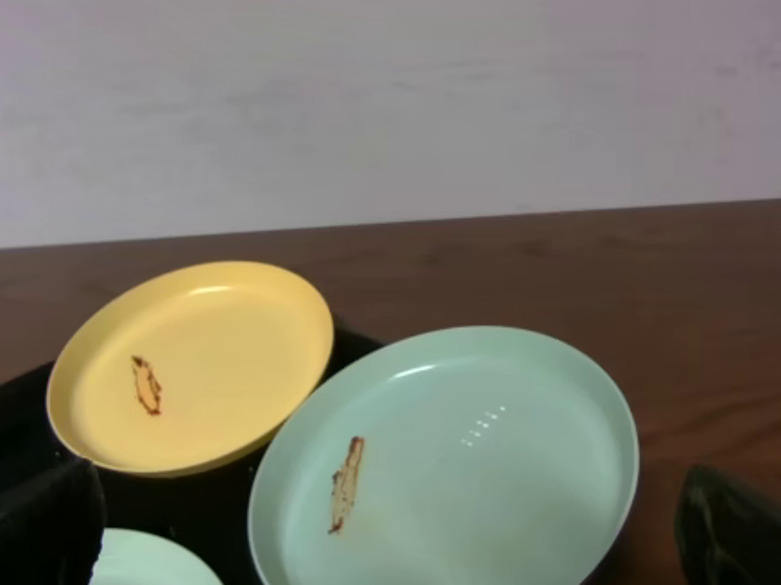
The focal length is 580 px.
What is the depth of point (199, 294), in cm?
43.7
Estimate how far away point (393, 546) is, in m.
0.275
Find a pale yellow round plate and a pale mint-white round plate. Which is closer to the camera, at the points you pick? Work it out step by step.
Pale yellow round plate: at (190, 367), depth ≈ 39.1 cm
Pale mint-white round plate: at (445, 485), depth ≈ 29.8 cm
Depths: 29.8 < 39.1
Answer: pale mint-white round plate
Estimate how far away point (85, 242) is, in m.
0.627
